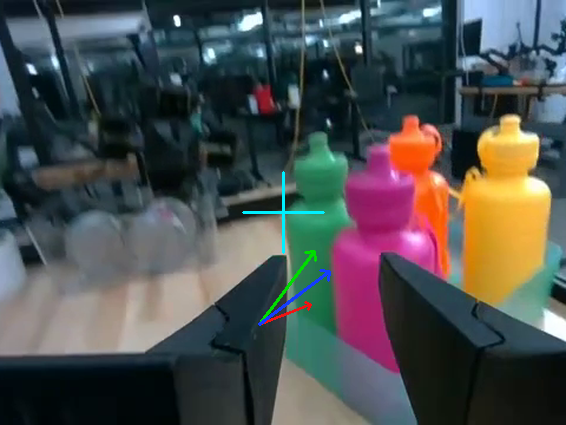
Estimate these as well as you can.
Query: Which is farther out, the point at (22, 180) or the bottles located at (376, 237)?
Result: point at (22, 180)
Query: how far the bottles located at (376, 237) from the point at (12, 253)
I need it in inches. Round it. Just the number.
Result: 22
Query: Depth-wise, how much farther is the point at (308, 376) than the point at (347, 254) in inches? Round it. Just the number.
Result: 3
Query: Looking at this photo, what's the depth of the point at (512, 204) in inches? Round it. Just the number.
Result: 13
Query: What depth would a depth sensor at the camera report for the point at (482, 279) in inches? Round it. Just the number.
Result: 14
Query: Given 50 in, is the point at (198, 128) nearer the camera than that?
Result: Yes
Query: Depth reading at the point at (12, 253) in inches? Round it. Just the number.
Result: 23
